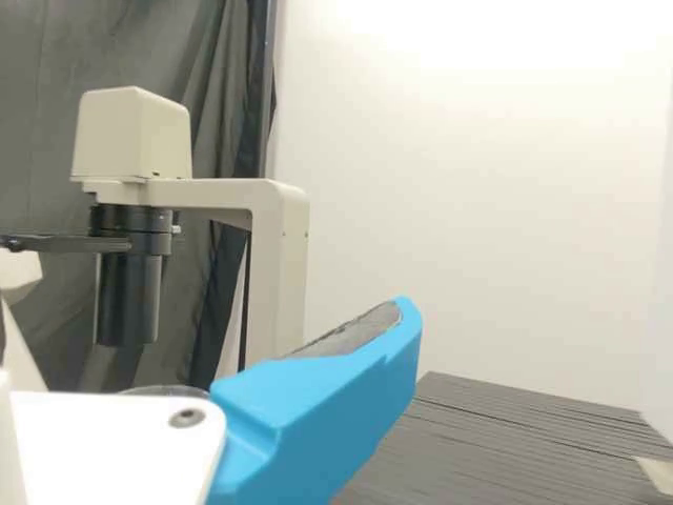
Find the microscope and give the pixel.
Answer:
(279, 254)

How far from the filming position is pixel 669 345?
454mm

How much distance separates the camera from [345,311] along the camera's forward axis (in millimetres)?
1086

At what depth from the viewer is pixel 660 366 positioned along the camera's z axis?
471 millimetres
